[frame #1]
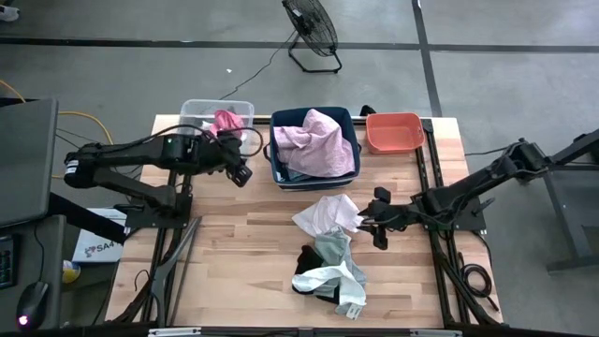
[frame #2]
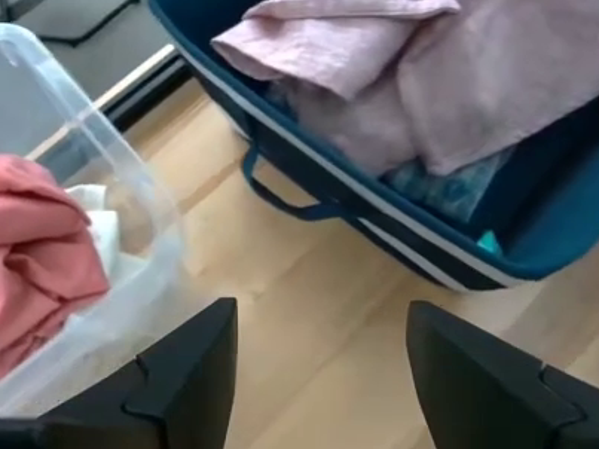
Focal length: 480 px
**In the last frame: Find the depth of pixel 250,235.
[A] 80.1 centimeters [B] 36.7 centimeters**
[B] 36.7 centimeters

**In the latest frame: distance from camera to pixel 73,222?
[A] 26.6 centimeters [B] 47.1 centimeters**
[A] 26.6 centimeters

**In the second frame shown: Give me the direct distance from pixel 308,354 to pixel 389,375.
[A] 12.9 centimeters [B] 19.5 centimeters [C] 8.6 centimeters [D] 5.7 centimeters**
[D] 5.7 centimeters

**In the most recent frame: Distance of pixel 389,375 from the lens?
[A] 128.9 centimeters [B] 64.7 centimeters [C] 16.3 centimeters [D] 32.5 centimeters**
[D] 32.5 centimeters

